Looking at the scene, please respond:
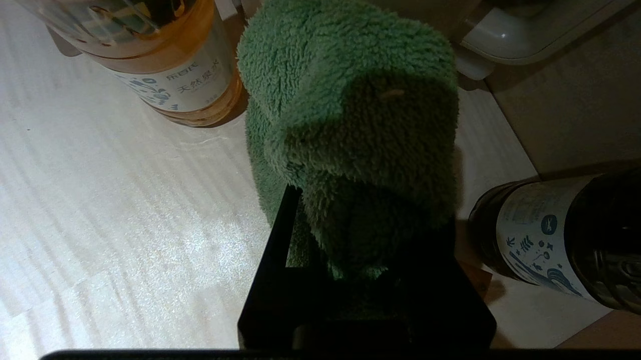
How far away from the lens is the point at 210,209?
0.775 ft

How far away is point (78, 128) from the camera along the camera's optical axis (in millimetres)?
237

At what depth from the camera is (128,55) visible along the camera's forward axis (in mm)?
136

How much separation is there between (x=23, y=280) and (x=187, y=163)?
13.6 cm

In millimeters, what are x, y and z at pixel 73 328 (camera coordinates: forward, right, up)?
(220, -171, -102)

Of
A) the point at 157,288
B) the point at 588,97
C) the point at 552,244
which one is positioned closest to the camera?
the point at 552,244

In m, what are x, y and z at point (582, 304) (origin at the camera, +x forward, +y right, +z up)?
(0.241, 0.198, -0.093)

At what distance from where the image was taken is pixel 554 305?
0.784 ft

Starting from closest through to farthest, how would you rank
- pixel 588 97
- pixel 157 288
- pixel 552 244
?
pixel 552 244, pixel 588 97, pixel 157 288

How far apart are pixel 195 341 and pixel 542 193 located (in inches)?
9.36

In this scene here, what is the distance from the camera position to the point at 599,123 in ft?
0.588

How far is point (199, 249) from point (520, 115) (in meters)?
0.252

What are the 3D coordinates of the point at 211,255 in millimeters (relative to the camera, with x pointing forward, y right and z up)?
(232, -80, -54)

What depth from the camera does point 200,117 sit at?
21.0cm

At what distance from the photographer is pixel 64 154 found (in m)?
0.234

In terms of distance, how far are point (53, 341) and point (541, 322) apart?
1.135 ft

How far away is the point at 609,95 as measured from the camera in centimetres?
16.6

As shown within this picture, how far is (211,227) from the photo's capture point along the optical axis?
9.24 inches

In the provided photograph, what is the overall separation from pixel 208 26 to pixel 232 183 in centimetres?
11.5

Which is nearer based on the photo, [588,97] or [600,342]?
[588,97]

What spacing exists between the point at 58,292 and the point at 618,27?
0.359 metres

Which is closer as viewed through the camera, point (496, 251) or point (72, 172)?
point (496, 251)

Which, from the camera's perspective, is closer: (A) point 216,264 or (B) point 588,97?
(B) point 588,97
